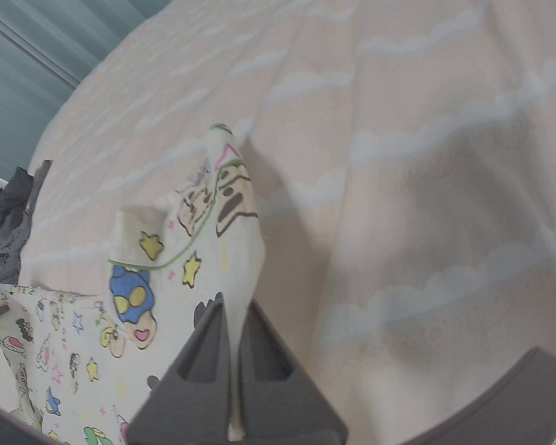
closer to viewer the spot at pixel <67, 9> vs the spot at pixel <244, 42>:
The spot at pixel <244, 42>.
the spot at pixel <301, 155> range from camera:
130 mm.
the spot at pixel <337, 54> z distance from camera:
135 mm.
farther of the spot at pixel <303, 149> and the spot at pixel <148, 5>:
The spot at pixel <148, 5>.
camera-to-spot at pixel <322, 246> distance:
114 mm.
